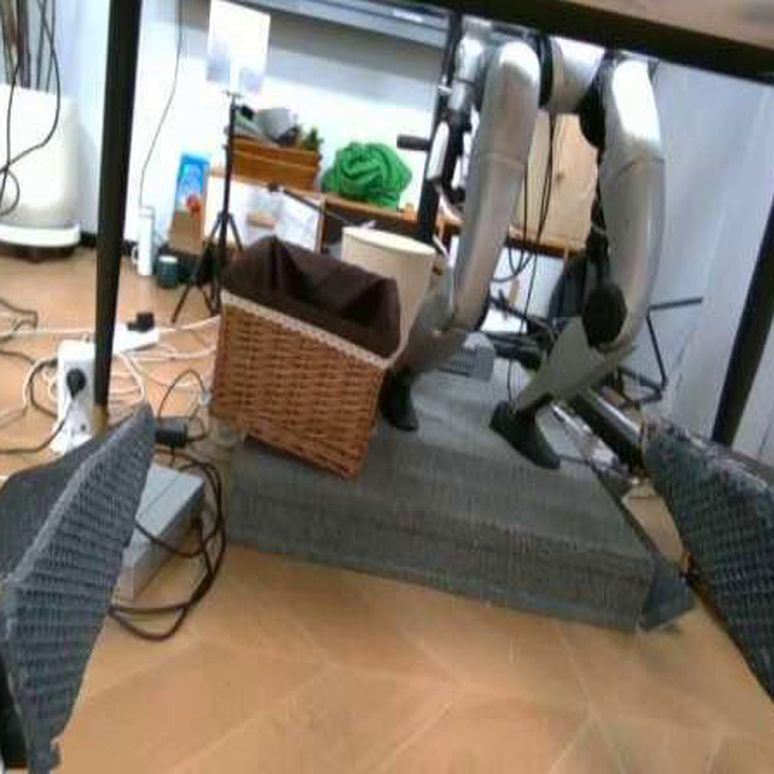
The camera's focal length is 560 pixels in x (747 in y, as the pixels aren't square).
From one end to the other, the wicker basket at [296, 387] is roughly 29.0 cm.
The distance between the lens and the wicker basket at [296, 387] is 99.9 cm.
